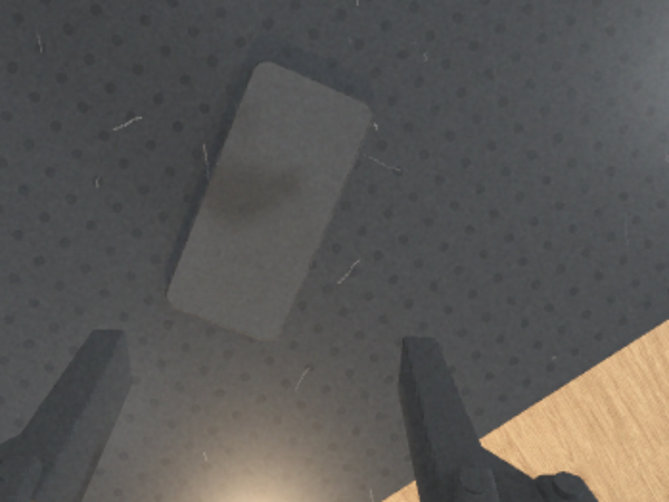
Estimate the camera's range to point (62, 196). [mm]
330 millimeters from the camera.

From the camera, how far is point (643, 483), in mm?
It's roughly 1491 millimeters from the lens.

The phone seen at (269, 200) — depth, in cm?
Around 34.0 centimeters.

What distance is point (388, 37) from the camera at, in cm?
The camera is 33.7 centimeters from point (388, 37).

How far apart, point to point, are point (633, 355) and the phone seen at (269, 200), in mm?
Close to 1319 millimeters.

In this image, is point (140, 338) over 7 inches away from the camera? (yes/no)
yes

